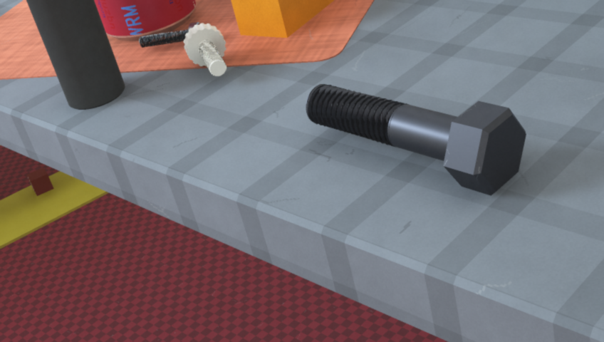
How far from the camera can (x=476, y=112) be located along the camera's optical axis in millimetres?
277

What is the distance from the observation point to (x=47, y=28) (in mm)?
388

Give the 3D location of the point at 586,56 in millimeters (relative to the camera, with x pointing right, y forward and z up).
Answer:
(113, 346, 45)

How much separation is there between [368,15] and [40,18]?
0.511 feet

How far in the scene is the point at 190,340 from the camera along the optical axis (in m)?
1.606

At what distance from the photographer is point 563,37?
364 mm

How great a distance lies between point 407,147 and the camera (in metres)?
0.299

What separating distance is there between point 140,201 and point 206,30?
0.090 m

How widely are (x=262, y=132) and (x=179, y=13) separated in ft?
0.471

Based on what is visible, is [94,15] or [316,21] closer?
[94,15]

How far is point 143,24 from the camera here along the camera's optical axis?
0.461 m

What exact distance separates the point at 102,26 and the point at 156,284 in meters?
1.420

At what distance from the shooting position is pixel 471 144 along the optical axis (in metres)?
0.271

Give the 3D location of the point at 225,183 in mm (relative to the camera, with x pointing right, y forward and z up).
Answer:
(-28, 324, -5)

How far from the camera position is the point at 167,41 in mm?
445

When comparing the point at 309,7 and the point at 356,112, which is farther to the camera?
the point at 309,7

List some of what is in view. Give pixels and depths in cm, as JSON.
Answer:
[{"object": "bolt", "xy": [458, 142], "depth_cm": 27.5}]
